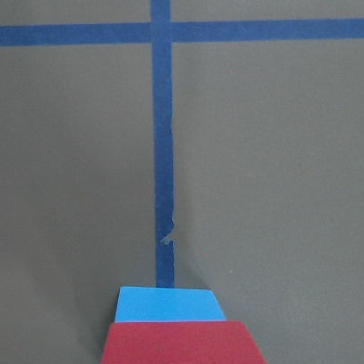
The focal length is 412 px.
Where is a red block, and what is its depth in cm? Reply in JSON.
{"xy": [186, 356], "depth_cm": 13.0}
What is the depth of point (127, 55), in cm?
20.6
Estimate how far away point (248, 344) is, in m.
0.137
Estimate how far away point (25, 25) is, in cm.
20.5
